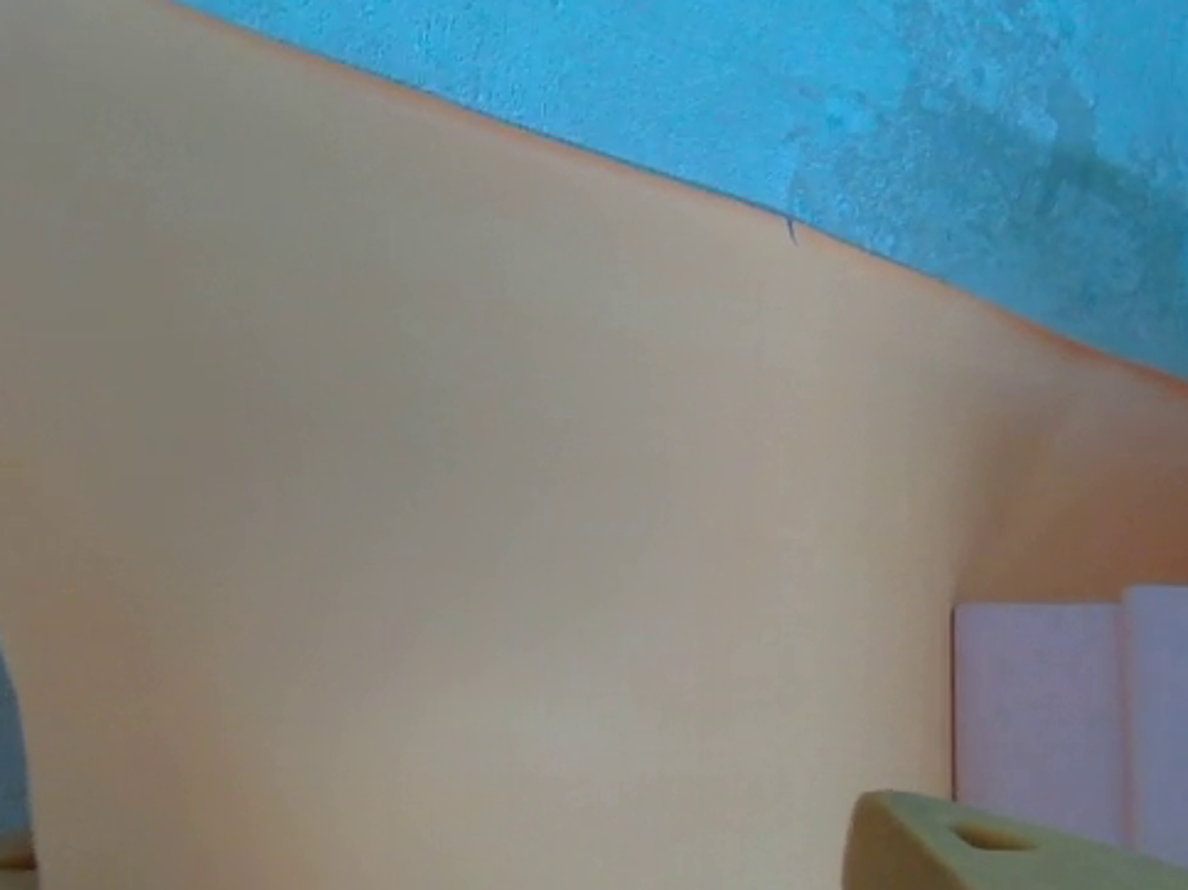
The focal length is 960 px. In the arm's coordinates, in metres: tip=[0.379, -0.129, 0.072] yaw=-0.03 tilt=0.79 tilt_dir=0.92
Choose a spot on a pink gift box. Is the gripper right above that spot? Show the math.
Pink gift box: pixel (1127, 719)
Going straight down, the gripper lands at: (320, 778)
Error right in the image ≈ 0.145 m
Error up in the image ≈ 0.006 m
Image right, in the arm's axes = (cos(yaw), sin(yaw)) = (cos(-0.03), sin(-0.03)) = (1.000, -0.030)
Image up, in the arm's axes = (-sin(yaw), cos(yaw)) = (0.030, 1.000)
Move = error right · image right + error up · image up = 0.145 · (1.000, -0.030) + 0.006 · (0.030, 1.000) = (0.145, 0.002) m
Target = tip + move = (0.379, -0.129) + (0.145, 0.002) = (0.524, -0.127) m
Length of the move = √(0.145² + 0.002²) = 0.145 m
Lined up (within 0.02 m)? 0.145 ≥ 0.02, so no
